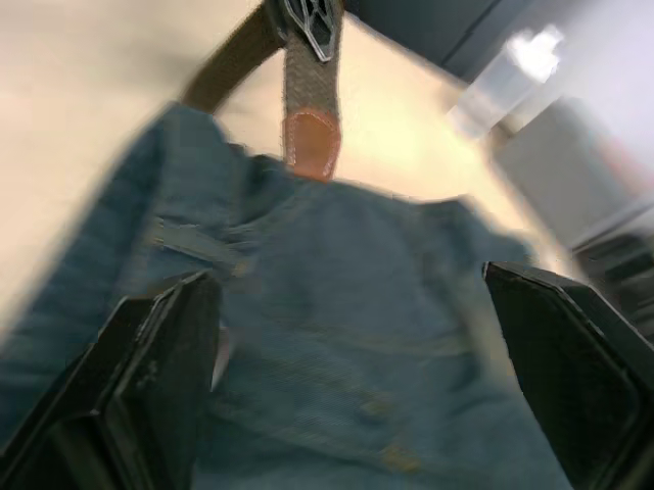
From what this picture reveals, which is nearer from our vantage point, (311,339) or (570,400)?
(570,400)

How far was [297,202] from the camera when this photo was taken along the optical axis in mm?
310

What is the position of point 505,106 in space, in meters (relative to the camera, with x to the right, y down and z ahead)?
(0.268, -0.201, 0.597)

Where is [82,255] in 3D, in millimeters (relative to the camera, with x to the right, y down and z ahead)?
(-122, 7, 199)

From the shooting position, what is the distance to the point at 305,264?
0.924 feet

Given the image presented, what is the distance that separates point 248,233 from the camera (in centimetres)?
25.8

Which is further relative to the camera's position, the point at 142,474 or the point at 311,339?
the point at 311,339

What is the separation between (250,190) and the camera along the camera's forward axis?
0.928 ft

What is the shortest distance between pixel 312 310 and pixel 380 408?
0.073m

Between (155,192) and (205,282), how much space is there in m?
0.159

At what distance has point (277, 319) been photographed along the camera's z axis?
240 millimetres

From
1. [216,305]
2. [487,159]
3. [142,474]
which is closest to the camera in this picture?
[142,474]

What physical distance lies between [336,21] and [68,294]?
0.191 m

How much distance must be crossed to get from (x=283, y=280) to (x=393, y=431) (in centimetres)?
11.4

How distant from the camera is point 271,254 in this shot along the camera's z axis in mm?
265

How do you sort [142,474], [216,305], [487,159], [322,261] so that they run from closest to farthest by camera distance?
[142,474] → [216,305] → [322,261] → [487,159]

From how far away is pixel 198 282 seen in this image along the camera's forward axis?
0.291 ft

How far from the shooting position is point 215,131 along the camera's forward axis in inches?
10.74

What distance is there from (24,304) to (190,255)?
0.076 m

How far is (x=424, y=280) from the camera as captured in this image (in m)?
0.343

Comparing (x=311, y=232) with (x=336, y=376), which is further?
(x=311, y=232)

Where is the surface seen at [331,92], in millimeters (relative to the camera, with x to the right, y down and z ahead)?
(3, -75, 201)

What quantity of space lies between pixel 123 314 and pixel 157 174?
0.188 m
